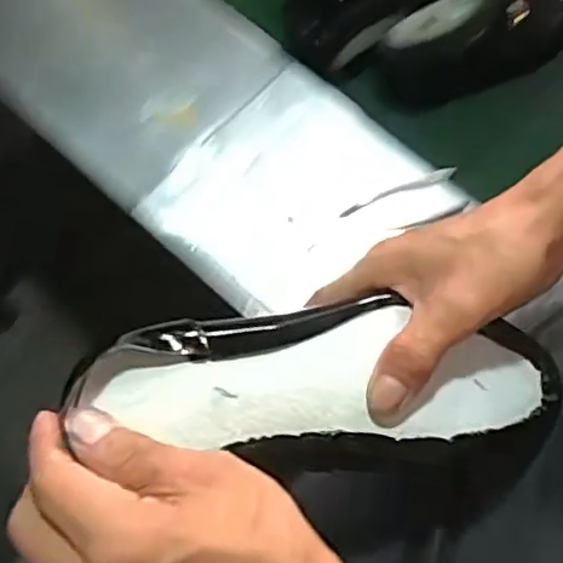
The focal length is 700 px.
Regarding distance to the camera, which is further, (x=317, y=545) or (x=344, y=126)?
(x=344, y=126)

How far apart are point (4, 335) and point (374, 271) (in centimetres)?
121.8

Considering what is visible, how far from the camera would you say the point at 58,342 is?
1.518 meters

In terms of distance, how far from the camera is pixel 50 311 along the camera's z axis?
1468 millimetres

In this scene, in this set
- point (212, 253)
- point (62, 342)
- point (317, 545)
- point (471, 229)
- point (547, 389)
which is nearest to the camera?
point (317, 545)

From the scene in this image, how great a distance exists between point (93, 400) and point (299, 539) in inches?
4.31

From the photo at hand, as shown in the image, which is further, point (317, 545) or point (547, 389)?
point (547, 389)

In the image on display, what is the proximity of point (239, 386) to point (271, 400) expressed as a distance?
0.057 feet

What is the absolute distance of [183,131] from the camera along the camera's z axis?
0.705 meters

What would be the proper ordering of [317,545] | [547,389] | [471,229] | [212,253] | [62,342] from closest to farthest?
[317,545], [471,229], [547,389], [212,253], [62,342]

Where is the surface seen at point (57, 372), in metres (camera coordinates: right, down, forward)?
(-0.458, 0.182, 1.543)

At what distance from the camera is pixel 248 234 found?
660 mm

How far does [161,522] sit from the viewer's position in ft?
0.939

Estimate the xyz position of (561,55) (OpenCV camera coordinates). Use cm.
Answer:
(29.6, -24.0, 70.1)

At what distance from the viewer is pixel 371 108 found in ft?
2.375

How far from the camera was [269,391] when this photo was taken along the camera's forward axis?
355mm

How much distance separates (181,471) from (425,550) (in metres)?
0.195

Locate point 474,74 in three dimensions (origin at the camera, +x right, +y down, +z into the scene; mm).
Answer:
(207, -223, 723)

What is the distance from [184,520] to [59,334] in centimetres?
128.5

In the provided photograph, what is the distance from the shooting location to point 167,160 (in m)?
0.703

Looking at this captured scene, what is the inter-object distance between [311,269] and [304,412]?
11.39 inches

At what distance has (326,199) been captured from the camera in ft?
2.198

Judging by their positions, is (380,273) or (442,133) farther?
(442,133)
